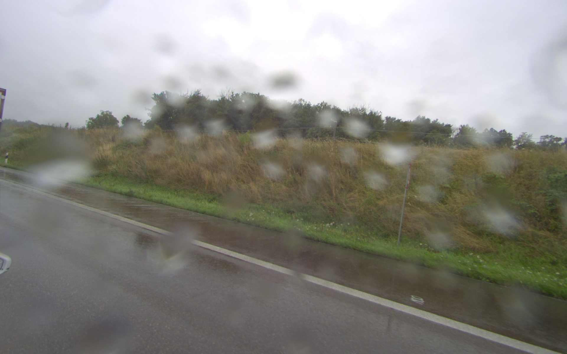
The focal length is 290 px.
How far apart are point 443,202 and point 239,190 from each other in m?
9.74

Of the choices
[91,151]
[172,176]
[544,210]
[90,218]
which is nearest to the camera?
[90,218]

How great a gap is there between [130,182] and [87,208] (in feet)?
37.6

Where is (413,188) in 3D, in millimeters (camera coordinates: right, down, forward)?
(5571, 169, 12613)

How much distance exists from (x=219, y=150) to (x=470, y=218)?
14693 millimetres

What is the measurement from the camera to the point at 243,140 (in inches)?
814

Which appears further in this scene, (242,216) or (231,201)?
(231,201)

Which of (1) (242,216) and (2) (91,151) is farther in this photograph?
(2) (91,151)

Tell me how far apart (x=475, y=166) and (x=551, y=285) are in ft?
26.2

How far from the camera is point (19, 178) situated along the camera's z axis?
1398cm

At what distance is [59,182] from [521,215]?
24.0 meters

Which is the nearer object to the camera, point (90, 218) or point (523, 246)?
point (90, 218)

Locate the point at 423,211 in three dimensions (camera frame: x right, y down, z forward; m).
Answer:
(5.36, 0.99, 11.25)

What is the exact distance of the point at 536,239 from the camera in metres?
9.28

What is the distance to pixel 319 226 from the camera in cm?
983

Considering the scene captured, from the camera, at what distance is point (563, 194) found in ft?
32.1

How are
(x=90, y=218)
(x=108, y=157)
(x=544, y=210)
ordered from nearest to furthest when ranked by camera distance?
(x=90, y=218) < (x=544, y=210) < (x=108, y=157)

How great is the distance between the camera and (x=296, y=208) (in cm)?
1325

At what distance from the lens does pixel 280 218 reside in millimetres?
12444

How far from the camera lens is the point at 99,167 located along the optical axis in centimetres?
2291

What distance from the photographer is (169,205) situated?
41.3ft

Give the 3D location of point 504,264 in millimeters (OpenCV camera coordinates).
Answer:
(6481, 2267, 8583)

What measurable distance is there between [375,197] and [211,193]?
8.77 meters
